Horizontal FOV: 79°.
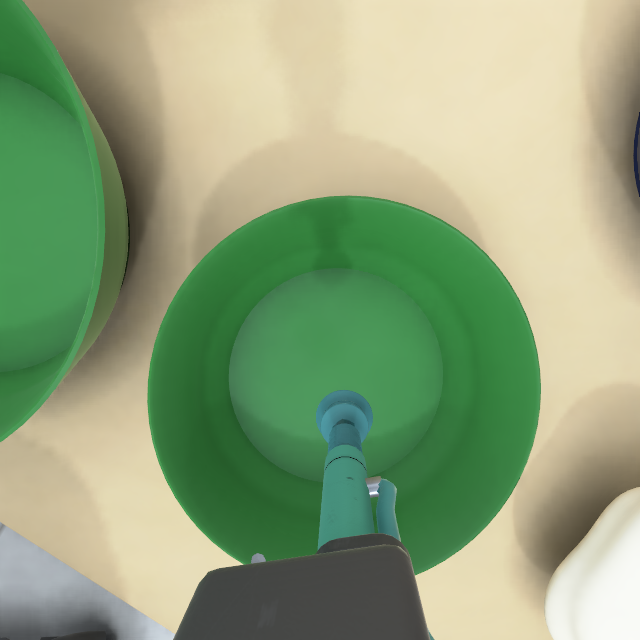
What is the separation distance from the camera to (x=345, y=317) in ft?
1.069

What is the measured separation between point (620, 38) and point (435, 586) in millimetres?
495

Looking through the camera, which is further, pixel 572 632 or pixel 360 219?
pixel 572 632

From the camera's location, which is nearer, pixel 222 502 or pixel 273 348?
pixel 222 502

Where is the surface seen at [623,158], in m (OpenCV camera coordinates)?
(0.247, -0.131, 0.315)

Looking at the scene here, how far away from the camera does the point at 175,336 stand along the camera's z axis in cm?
25.5

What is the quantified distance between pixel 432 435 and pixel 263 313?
0.176 meters

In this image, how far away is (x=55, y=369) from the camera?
32.7 centimetres

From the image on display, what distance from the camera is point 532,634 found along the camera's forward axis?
1.213 feet

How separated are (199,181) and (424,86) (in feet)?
0.665

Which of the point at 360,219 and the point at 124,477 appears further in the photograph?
the point at 124,477

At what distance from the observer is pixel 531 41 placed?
0.308 meters

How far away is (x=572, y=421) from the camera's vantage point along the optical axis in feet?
1.126

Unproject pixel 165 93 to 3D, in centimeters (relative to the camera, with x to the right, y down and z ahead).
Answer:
(-13.0, -19.1, 32.7)

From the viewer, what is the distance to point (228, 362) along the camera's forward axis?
0.318m

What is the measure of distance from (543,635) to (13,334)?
56.9 cm

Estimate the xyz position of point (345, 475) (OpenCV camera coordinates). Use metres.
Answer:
(0.009, 0.058, 0.143)

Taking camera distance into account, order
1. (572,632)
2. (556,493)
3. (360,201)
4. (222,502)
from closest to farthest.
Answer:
(360,201)
(222,502)
(572,632)
(556,493)

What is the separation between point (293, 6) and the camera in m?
0.314

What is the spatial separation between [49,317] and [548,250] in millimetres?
440

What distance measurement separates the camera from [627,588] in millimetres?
274

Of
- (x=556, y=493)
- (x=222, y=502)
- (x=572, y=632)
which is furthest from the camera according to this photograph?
(x=556, y=493)

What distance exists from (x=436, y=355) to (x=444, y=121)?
19.4 cm
